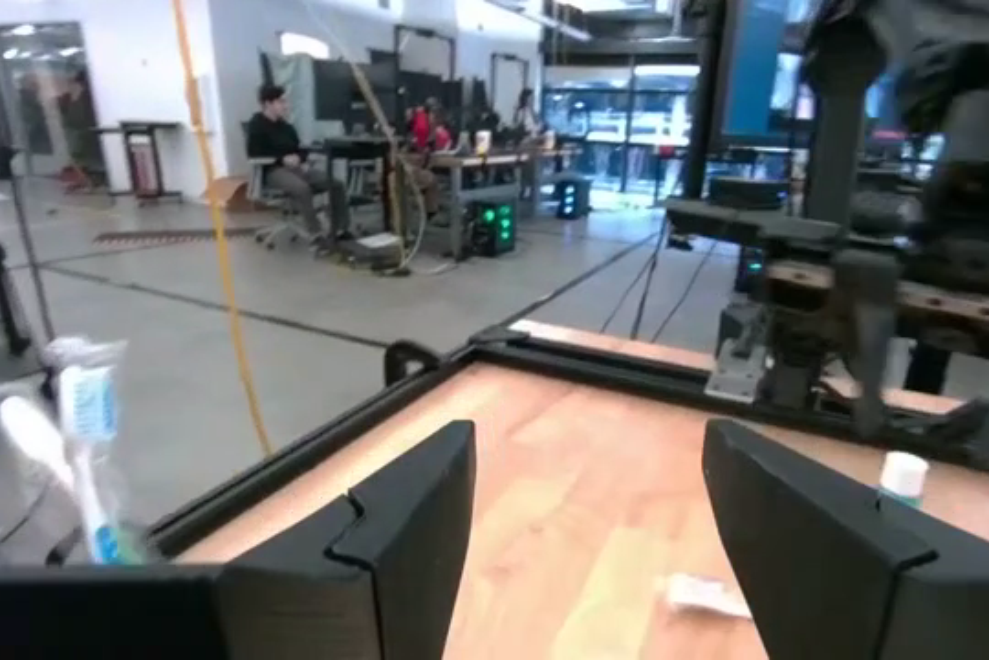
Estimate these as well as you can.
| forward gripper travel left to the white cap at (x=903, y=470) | 23 cm |
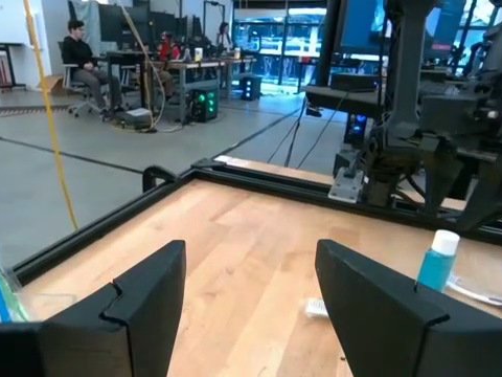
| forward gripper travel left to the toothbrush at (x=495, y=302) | 23 cm |
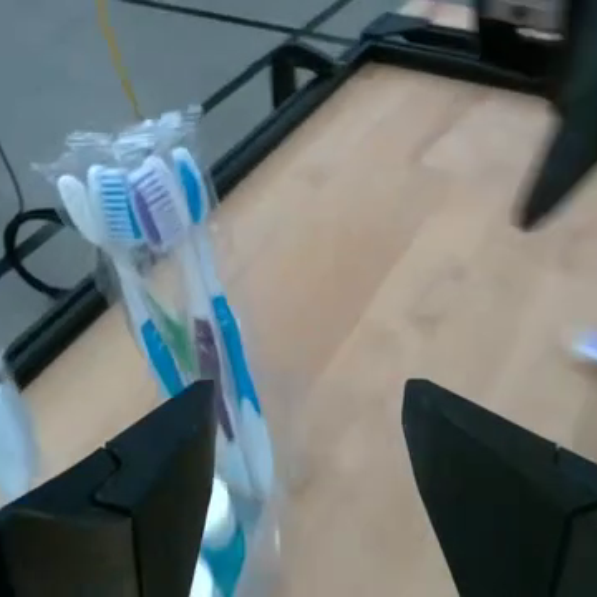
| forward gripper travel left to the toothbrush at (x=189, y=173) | 9 cm |
